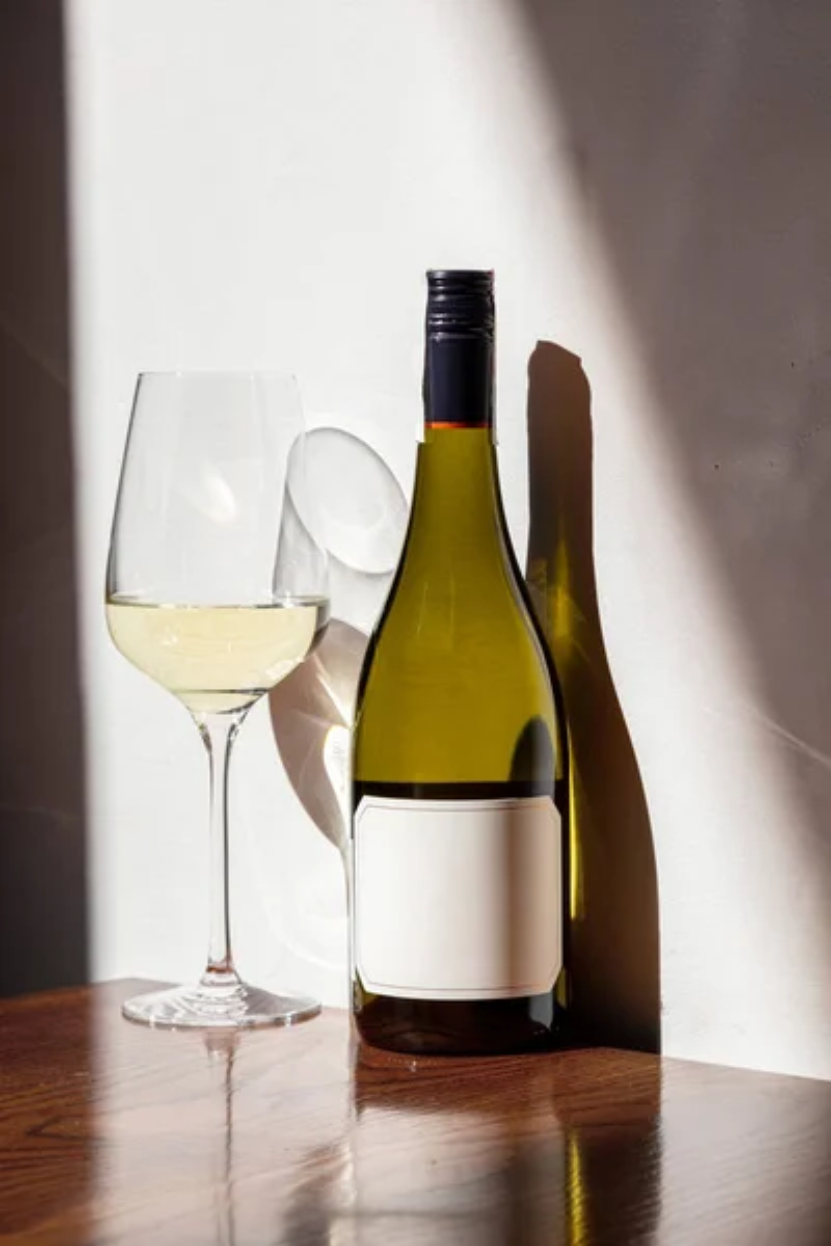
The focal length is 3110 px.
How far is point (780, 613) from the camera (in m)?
1.10
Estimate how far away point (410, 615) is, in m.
1.16
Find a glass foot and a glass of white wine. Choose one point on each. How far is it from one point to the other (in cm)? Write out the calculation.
Glass foot: at (219, 1008), depth ≈ 119.0 cm
Glass of white wine: at (219, 603), depth ≈ 117.9 cm
Difference across the image ≈ 15.5 cm
Depth difference = 119.0 - 117.9 = 1.1 cm
Total distance = √(difference across the image² + depth difference²) = √(15.5² + 1.1²) = 15.5 cm
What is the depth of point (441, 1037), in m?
1.12
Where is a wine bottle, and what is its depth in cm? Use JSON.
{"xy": [458, 744], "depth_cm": 114.0}
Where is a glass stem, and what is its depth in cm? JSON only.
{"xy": [219, 846], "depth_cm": 121.1}
